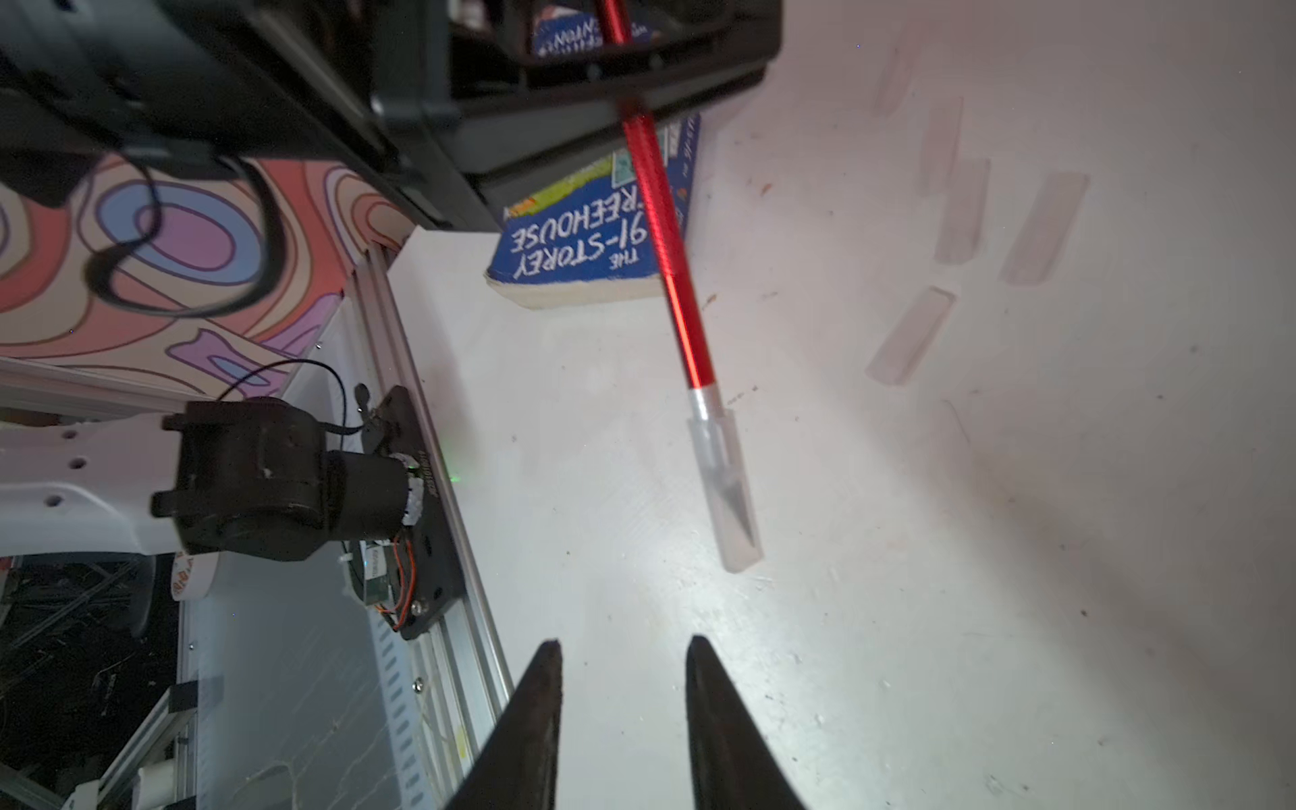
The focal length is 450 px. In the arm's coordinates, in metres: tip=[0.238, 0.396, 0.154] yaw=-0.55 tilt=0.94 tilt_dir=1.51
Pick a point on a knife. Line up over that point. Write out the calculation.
Knife: pixel (666, 260)
Where the gripper would land: (795, 615)
Error right in the picture: about 0.013 m (as if seen from straight overhead; perspective puts the point's pixel left of the landing spot)
Error up in the picture: about 0.086 m
Picture right, in the arm's axes = (cos(yaw), sin(yaw)) = (cos(-0.55), sin(-0.55)) = (0.853, -0.523)
Picture up, in the arm's axes = (-sin(yaw), cos(yaw)) = (0.523, 0.853)
Move = error right * picture right + error up * picture up = 0.013 * (0.853, -0.523) + 0.086 * (0.523, 0.853) = (0.056, 0.067) m
New position = tip + move = (0.238, 0.396) + (0.056, 0.067) = (0.294, 0.463) m
Length of the move = sqrt(0.056^2 + 0.067^2) = 0.087 m
Already lined up (within 0.02 m)? 0.087 >= 0.02, so no
